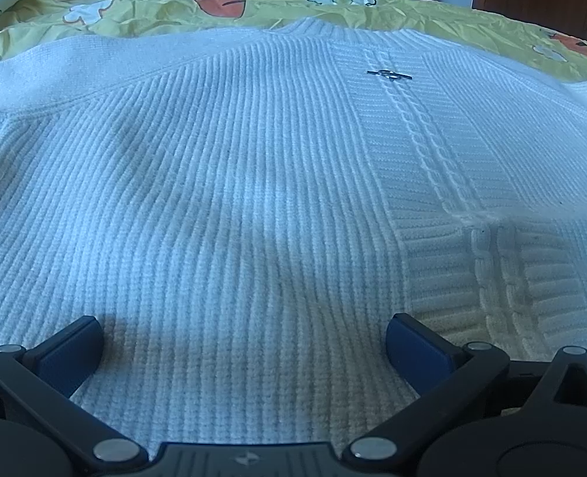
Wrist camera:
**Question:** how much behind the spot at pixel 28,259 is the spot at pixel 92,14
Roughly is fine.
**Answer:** Approximately 248 millimetres

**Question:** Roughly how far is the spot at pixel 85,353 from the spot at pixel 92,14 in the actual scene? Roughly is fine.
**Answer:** Approximately 425 millimetres

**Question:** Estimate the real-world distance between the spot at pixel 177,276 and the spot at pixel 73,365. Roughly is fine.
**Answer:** Approximately 52 millimetres

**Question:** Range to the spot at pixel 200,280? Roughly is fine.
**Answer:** Approximately 149 millimetres

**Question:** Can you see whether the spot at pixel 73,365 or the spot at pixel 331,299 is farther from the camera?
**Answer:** The spot at pixel 331,299

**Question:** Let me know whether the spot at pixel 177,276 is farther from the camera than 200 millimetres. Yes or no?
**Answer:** No

